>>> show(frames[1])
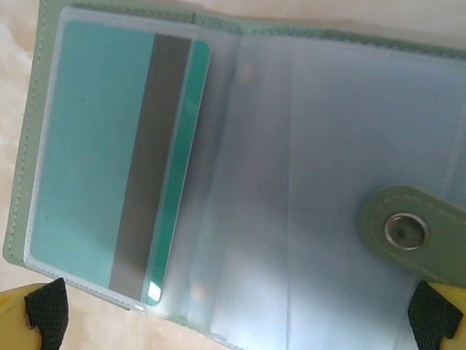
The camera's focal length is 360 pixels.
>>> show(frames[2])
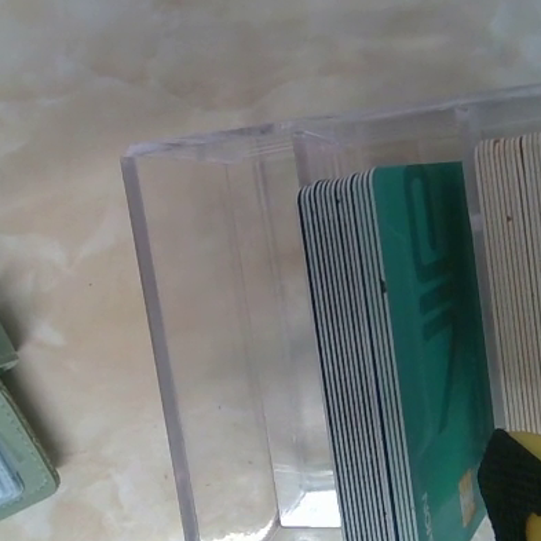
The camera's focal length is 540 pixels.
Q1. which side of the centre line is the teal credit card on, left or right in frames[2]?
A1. right

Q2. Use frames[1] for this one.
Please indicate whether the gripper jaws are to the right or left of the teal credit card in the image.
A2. right

